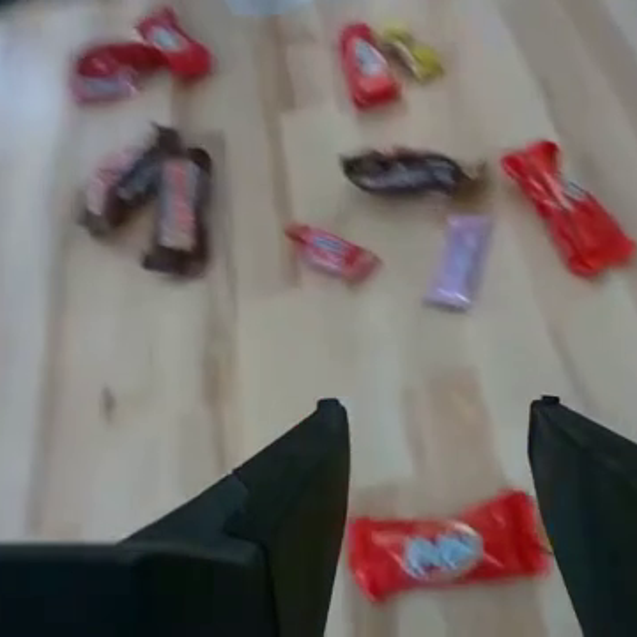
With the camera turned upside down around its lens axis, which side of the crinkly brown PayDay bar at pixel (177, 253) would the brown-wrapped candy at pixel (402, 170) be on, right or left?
left

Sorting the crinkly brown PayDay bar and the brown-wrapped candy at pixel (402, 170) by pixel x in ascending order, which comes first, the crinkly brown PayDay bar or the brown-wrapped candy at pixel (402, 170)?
the crinkly brown PayDay bar

